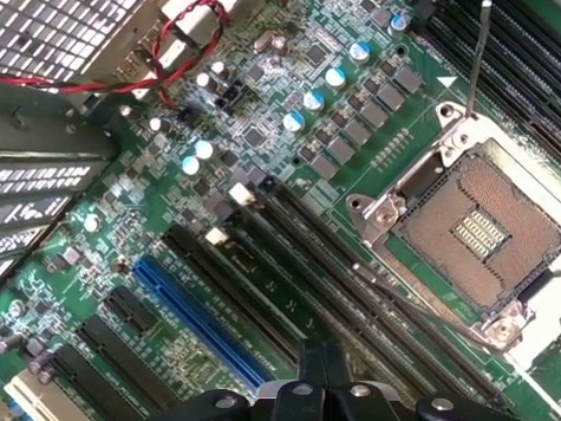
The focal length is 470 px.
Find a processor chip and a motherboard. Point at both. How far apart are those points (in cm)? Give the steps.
Processor chip: pixel (489, 239), depth ≈ 20.2 cm
Motherboard: pixel (315, 166), depth ≈ 20.4 cm
Offset across the image ≈ 8.2 cm
Depth offset = 20.4 − 20.2 = 0.2 cm
Straight-line distance = √(offset across the image² + depth offset²) = √(8.2² + 0.2²) = 8.2 cm
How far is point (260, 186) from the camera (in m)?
0.195
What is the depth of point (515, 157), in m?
0.199
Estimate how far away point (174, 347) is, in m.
0.221
